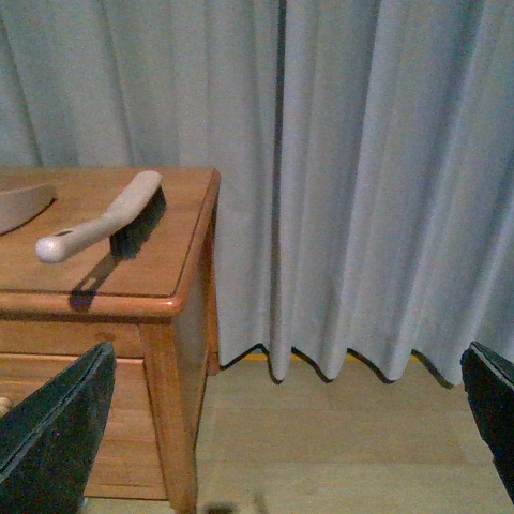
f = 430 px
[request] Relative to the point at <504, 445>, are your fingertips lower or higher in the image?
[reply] higher
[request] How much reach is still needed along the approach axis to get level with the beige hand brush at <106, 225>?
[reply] 33.3 cm
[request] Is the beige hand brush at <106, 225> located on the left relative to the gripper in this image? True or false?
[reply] true
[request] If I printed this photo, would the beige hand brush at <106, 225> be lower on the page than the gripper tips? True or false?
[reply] false
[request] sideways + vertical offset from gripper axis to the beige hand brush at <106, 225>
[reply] left: 16.1 cm, down: 12.2 cm
